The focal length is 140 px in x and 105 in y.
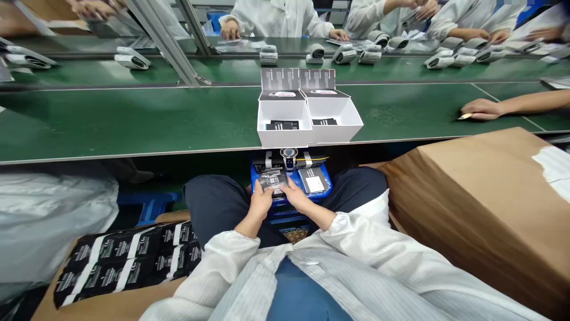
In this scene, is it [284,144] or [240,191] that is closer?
[284,144]

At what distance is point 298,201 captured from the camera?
35.7 centimetres

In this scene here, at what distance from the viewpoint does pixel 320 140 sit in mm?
369

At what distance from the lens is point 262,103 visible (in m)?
0.337

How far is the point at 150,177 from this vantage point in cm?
92.6

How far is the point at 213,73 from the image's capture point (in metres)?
0.701

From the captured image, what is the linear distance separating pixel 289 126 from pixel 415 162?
344 mm

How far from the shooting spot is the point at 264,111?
14.34 inches

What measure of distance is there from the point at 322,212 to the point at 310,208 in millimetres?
31

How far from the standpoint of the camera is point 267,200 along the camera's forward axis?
355 millimetres

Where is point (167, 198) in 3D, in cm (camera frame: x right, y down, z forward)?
(-78.1, 34.1, 88.4)

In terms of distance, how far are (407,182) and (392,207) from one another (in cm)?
16.1

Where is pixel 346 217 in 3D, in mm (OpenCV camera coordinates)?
(130, 177, 314)

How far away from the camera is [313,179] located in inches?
18.87

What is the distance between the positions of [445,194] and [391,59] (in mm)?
1278

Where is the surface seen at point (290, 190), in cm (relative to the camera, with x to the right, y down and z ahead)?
(0.3, 11.9, 38.4)

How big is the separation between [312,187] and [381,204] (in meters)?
0.196

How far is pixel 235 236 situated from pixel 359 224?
260 mm

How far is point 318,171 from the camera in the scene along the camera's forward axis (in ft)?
1.644
